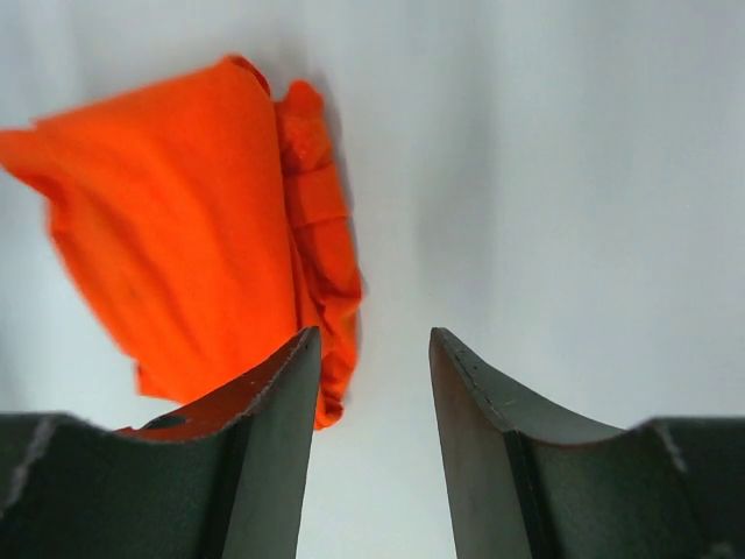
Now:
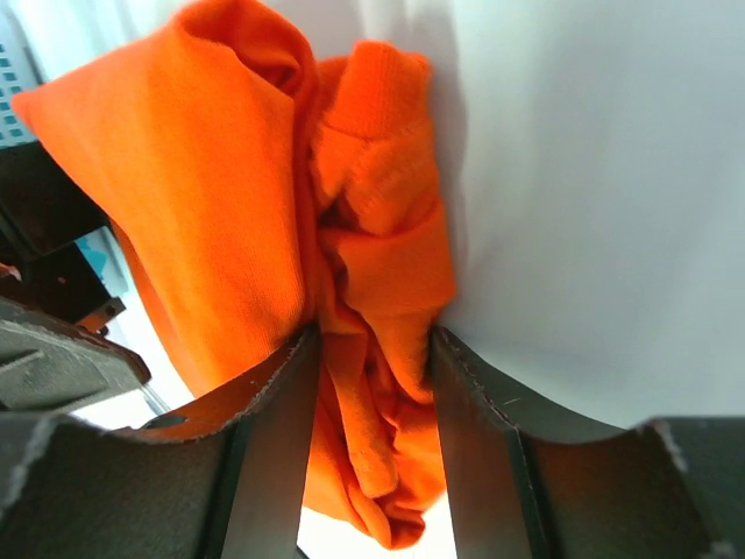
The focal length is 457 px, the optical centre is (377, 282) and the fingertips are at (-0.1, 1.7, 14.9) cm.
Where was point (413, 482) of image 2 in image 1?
[332, 367]
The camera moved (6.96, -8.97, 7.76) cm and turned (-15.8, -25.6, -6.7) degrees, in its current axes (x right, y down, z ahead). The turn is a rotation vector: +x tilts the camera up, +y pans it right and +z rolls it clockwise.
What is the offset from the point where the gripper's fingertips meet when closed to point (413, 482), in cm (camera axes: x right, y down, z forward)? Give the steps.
Match in image 1: (332, 367)
Lens distortion: small
With the camera's turn undone = (332, 367) rotated by (15.8, 25.6, 6.7) degrees = (541, 246)
Shift in y = 246 - 482 = -236 px
Pixels from centre = 246 - 282 = -36 px
Depth = (focal length · move down - pixels from centre · move ahead) / shift = (457 · (-8.97) - (-36) · 7.76) / (-236) = (-4099.29 - (-279.36)) / (-236) = -3819.93 / (-236) = 16.2 cm
Right of the camera = (x - centre x) · depth / focal length = (413 - 377) · 16.2 / 457 = 1.3 cm
Down from the camera = (y - centre y) · depth / focal length = (482 - 282) · 16.2 / 457 = 7.1 cm
Offset = (right, down, depth) - fingertips = (1.3, 7.1, 16.2) - (-0.1, 1.7, 14.9) = (1.4, 5.4, 1.3) cm
Is that point where the fingertips would close? no
